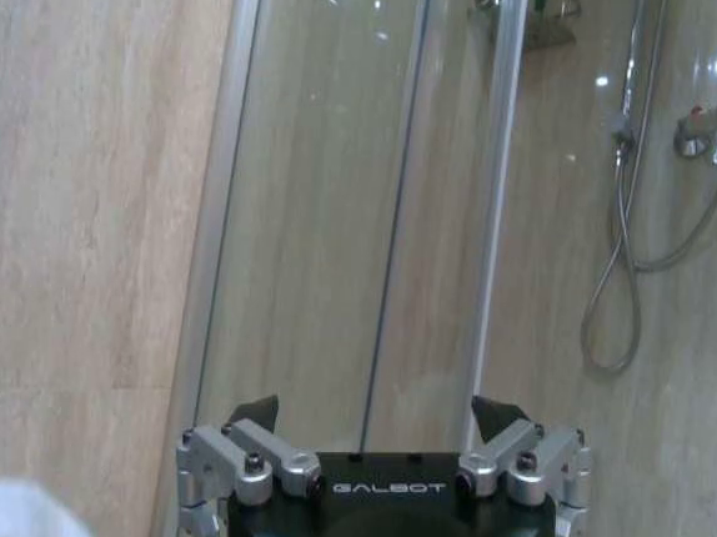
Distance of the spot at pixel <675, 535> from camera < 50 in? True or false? True.
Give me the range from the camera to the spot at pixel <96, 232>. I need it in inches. 22.6 in.
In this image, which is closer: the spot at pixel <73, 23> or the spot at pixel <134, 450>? The spot at pixel <73, 23>.
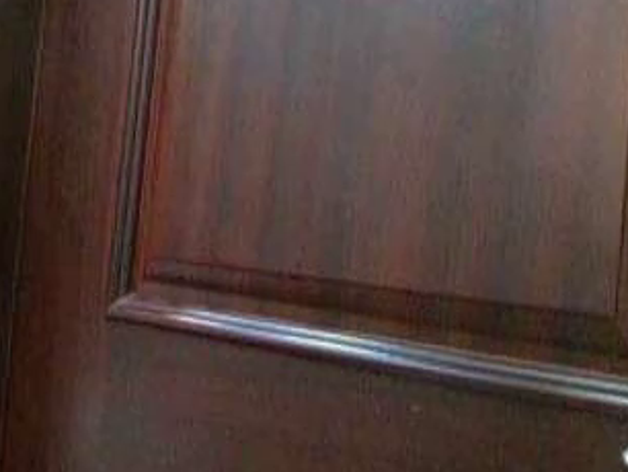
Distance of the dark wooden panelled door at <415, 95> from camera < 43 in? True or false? True.
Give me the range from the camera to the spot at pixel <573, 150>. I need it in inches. 18.5 in.
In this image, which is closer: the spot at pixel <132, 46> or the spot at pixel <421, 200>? The spot at pixel <421, 200>.
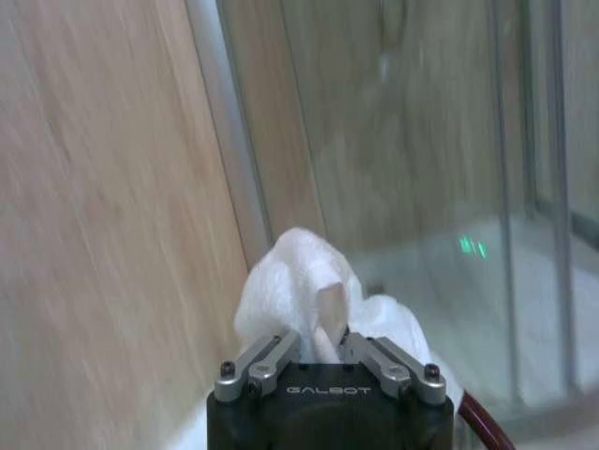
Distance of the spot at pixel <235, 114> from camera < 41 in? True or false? True.
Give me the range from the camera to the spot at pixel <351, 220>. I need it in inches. 19.0 in.
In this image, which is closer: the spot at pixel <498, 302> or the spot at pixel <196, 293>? The spot at pixel <196, 293>.
